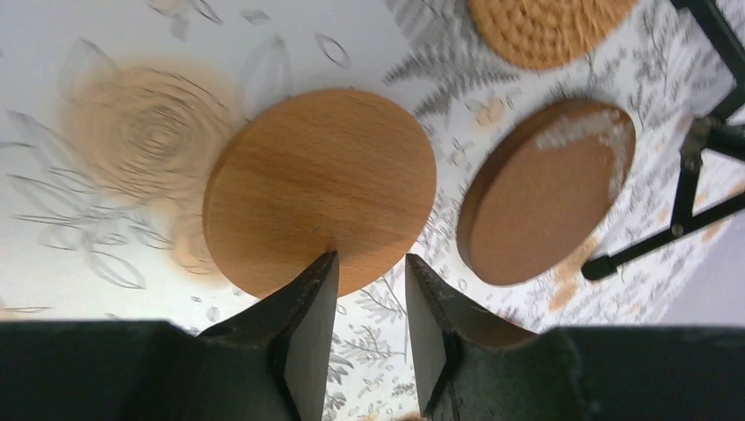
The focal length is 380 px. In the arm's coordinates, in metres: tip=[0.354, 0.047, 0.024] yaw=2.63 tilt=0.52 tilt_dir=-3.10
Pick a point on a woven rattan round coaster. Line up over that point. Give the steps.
Woven rattan round coaster: pixel (541, 32)
Going straight down, the gripper lands at: (360, 250)
Offset right in the image ≈ 0.076 m
Offset up in the image ≈ 0.077 m
Image right, in the arm's axes = (cos(yaw), sin(yaw)) = (cos(2.63), sin(2.63)) = (-0.872, 0.490)
Image up, in the arm's axes = (-sin(yaw), cos(yaw)) = (-0.490, -0.872)
Move = offset right × image right + offset up × image up = 0.076 × (-0.872, 0.490) + 0.077 × (-0.490, -0.872) = (-0.104, -0.030) m
Goal = tip + move = (0.354, 0.047) + (-0.104, -0.030) = (0.250, 0.017) m
Distance to move = √((-0.104)² + (-0.030)²) = 0.108 m
Lined up already (within 0.02 m)? 0.108 ≥ 0.02, so no
